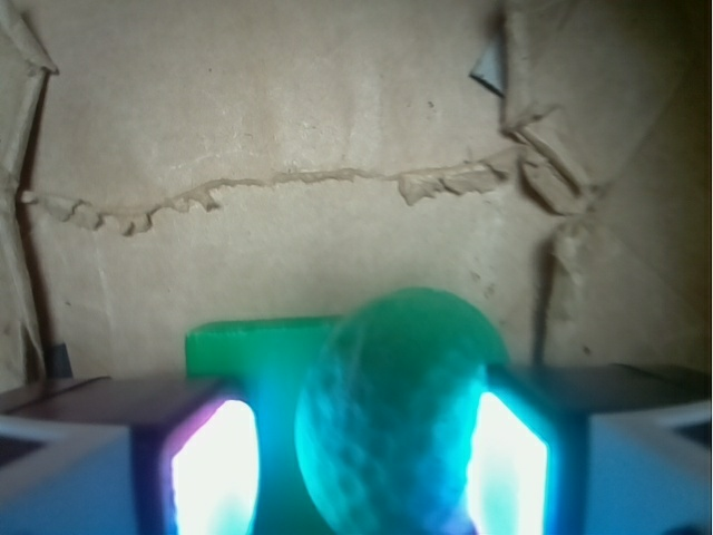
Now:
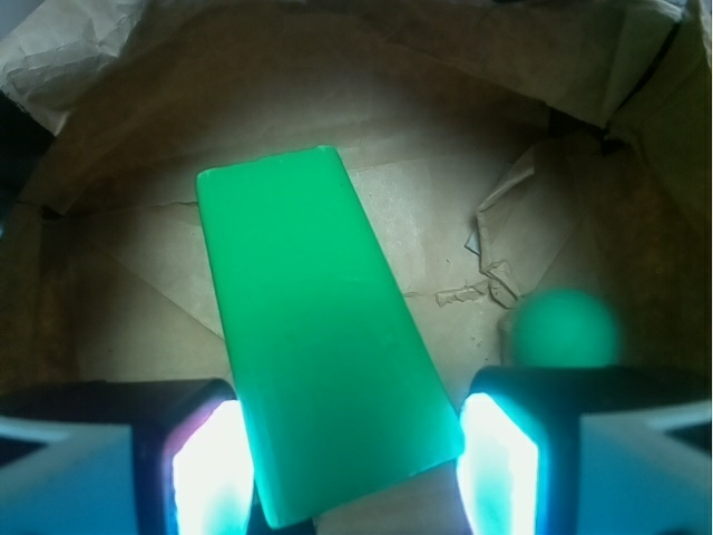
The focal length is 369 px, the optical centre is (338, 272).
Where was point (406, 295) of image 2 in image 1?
[333, 176]
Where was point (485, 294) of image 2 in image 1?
[509, 180]
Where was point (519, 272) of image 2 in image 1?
[587, 137]
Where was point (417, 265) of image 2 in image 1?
[362, 111]
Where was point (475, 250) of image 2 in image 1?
[493, 82]
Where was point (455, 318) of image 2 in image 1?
[439, 230]
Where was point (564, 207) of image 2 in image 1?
[672, 18]
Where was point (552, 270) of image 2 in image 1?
[651, 139]
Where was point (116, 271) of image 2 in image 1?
out of view
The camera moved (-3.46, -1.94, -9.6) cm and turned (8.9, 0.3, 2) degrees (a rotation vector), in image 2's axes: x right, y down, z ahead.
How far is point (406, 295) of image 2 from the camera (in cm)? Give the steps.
Match in image 1: (333, 176)
Lens distortion: small
Without the rotation = (333, 176) rotated by (-8.9, -0.3, -2) degrees = (329, 236)
Parallax in x = 329 - 406 = -77 px
Pixels from centre = 329 - 338 = -9 px
Depth = (focal length * move right - pixels from centre * move ahead) / parallax = (369 * (-3.46) - (-9) * (-9.6)) / (-77) = (-1276.74 - 86.4) / (-77) = -1363.14 / (-77) = 17.7 cm
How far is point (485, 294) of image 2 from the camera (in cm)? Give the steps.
Match in image 1: (509, 180)
Lens distortion: small
Without the rotation = (509, 180) rotated by (-8.9, -0.3, -2) degrees = (500, 234)
Parallax in y = 234 - 294 = -60 px
Pixels from centre = 234 - 272 = -38 px
Depth = (focal length * move down - pixels from centre * move ahead) / parallax = (369 * (-1.94) - (-38) * (-9.6)) / (-60) = (-715.86 - 364.8) / (-60) = -1080.66 / (-60) = 18.0 cm
